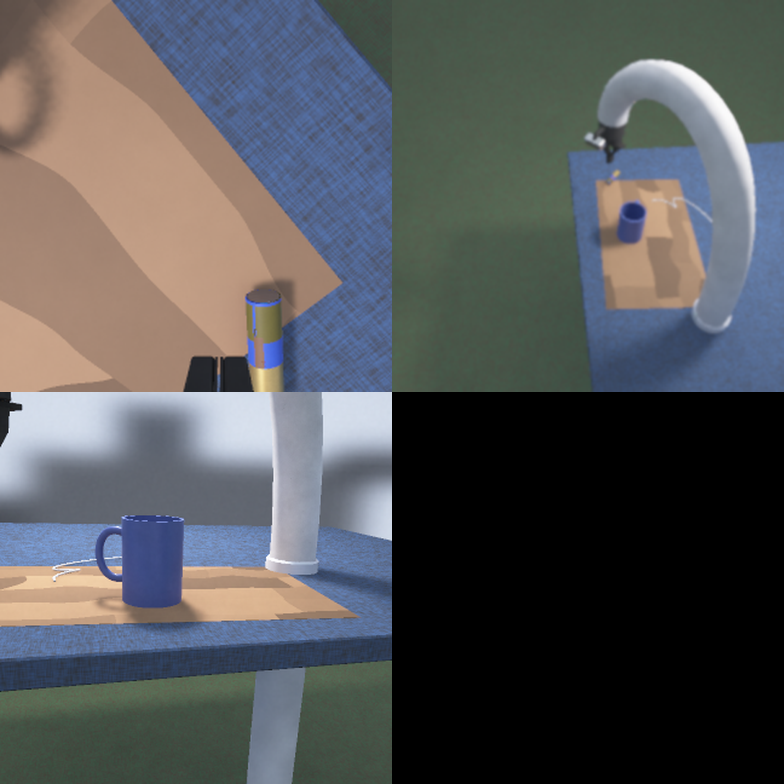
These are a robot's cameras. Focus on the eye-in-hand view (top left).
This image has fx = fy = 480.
Question: Depth reading at the battery at (x=266, y=350)?
A. 14.7 cm B. 23.9 cm C. 9.1 cm D. 38.6 cm
Answer: B. 23.9 cm

Question: Checking: how far is pixel (x=93, y=250) from my camera right now?
A. 25.4 cm B. 17.7 cm
Answer: A. 25.4 cm

Question: I'd like to know the distance between pixel (x=128, y=254) and the battery at (x=266, y=350).
A. 8.6 cm B. 83.1 cm C. 39.0 cm D. 18.3 cm
Answer: A. 8.6 cm

Question: Length of the straight line joining pixel (x=312, y=253) and pixel (x=369, y=214)?
A. 3.5 cm B. 1.9 cm C. 1.1 cm
Answer: A. 3.5 cm

